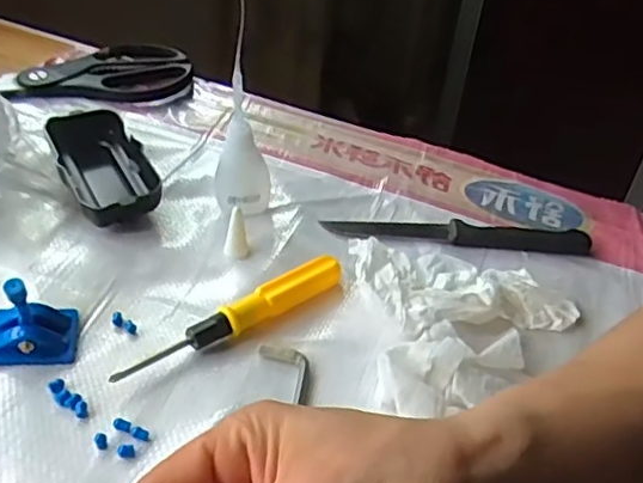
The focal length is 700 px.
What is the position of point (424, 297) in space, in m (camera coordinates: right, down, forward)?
(0.057, 0.031, 0.387)

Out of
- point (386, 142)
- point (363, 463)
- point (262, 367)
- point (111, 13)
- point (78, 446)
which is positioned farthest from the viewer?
point (111, 13)

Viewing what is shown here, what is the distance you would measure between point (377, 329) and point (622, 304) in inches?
6.66

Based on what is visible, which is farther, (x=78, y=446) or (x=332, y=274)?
(x=332, y=274)

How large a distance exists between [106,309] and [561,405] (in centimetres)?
24.9

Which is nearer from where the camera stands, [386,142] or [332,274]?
[332,274]

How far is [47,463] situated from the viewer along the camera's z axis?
319 mm

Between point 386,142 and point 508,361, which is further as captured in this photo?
point 386,142

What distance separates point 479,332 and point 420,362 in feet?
0.18

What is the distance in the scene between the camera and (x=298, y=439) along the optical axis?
0.23 metres

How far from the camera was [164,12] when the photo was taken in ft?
6.05

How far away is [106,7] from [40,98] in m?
1.34

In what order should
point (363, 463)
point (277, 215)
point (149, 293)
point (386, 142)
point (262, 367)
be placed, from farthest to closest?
point (386, 142) → point (277, 215) → point (149, 293) → point (262, 367) → point (363, 463)

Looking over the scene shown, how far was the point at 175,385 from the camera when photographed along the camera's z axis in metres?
0.36

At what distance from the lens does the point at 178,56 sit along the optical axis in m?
0.61

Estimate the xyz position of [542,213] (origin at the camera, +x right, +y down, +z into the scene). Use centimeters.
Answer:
(16.0, -2.0, 50.6)

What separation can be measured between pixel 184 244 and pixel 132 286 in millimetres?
50

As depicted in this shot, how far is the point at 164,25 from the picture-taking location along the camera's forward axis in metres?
1.88

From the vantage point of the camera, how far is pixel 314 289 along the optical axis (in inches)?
16.08

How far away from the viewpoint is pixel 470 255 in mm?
452

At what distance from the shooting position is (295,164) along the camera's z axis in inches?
20.84

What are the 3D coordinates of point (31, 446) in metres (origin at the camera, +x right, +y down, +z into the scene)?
(-0.133, 0.094, 0.324)

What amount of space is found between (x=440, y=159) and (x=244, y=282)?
20.5cm
